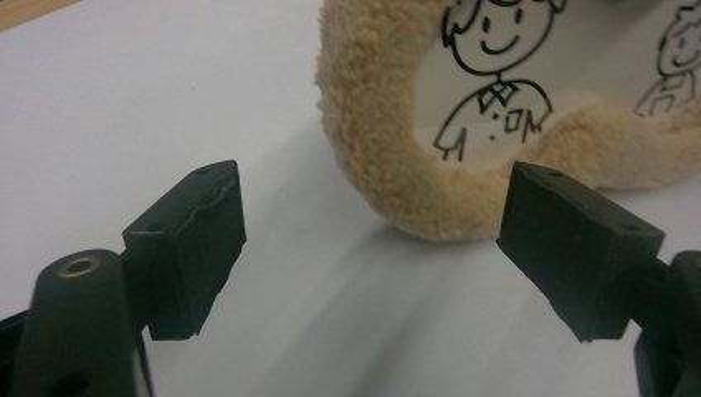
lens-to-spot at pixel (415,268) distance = 14.7 cm
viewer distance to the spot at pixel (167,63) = 22.9 cm
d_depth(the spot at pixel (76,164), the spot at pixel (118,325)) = 12.6 cm
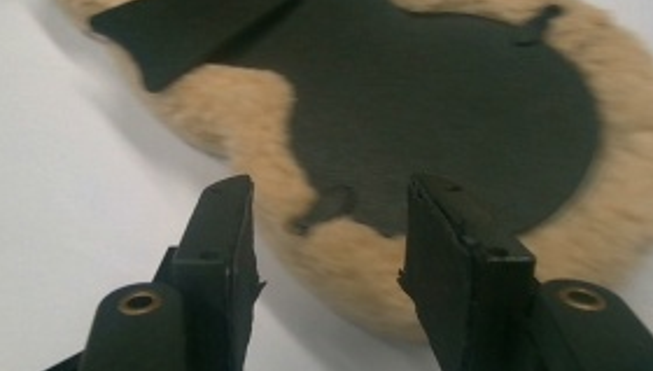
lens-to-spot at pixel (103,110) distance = 20.1 cm
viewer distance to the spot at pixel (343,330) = 14.7 cm
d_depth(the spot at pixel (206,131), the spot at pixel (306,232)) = 3.6 cm
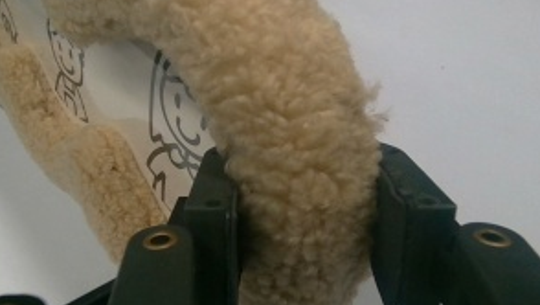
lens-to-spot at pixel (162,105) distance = 11.7 cm
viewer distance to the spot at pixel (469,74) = 25.3 cm
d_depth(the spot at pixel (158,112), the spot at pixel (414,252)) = 4.8 cm
